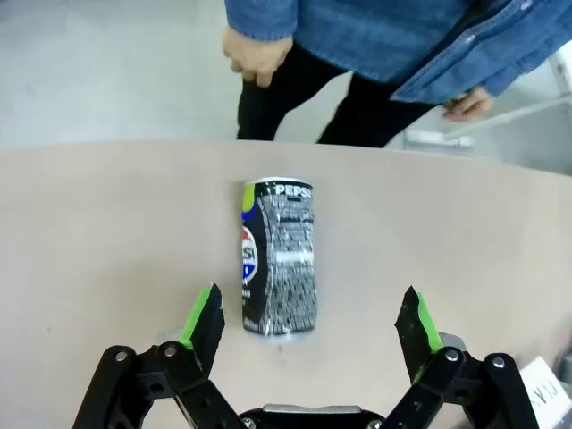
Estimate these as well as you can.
From this vantage point, how far off is the point at (219, 193)? Round it.
10 inches
Let me know the depth of the point at (263, 247). Round it.
9 inches
How far away from the viewer does the point at (304, 247) sit? Round it.
9 inches
